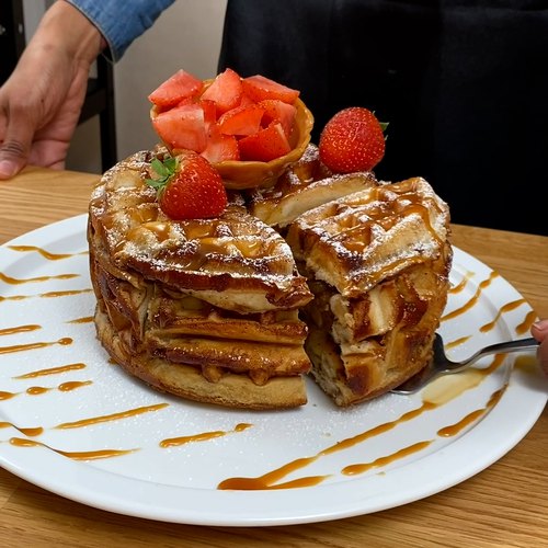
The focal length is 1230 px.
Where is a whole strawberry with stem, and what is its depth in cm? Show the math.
Pixel: (189, 186)
Opposite edges: (150, 163), (224, 208)
Size in the image = √((224 − 150)² + (208 − 163)²) = 87 px
Real size ≈ 4.4 cm
Distance from the camera = focal length × real size ÷ size in the image = 1230 × 4.4 ÷ 87 = 62.2 cm
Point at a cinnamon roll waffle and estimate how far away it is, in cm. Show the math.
Pixel: (272, 286)
Opposite edges: (94, 286), (446, 283)
Size in the image = √((446 − 94)² + (286 − 283)²) = 352 px
Real size ≈ 18.0 cm
Distance from the camera = focal length × real size ÷ size in the image = 1230 × 18.0 ÷ 352 = 62.9 cm
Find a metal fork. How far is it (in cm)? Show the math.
Pixel: (457, 366)
Opposite edges: (392, 389), (533, 338)
Size in the image = √((533 − 392)² + (389 − 338)²) = 150 px
Real size ≈ 8.0 cm
Distance from the camera = focal length × real size ÷ size in the image = 1230 × 8.0 ÷ 150 = 65.6 cm
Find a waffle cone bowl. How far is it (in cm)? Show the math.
Pixel: (262, 169)
Opposite edges: (171, 153), (309, 140)
Size in the image = √((309 − 171)² + (153 − 140)²) = 139 px
Real size ≈ 7.4 cm
Distance from the camera = focal length × real size ÷ size in the image = 1230 × 7.4 ÷ 139 = 65.5 cm
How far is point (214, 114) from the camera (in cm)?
66.8
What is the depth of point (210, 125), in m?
0.663
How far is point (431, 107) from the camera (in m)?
0.926
